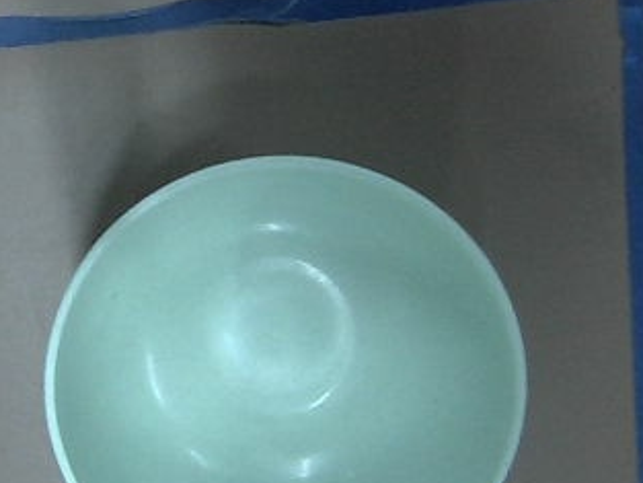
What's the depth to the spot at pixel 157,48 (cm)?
That's 29.9 cm.

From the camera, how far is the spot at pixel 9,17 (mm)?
291 mm from the camera.

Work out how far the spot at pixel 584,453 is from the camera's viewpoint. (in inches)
The camera is 13.6 in from the spot at pixel 584,453.

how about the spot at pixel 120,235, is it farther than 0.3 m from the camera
Nope

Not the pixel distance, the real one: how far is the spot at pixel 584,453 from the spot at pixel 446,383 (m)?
Roughly 0.074 m in a straight line.

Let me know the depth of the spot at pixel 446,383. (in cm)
Estimated at 30.3 cm.

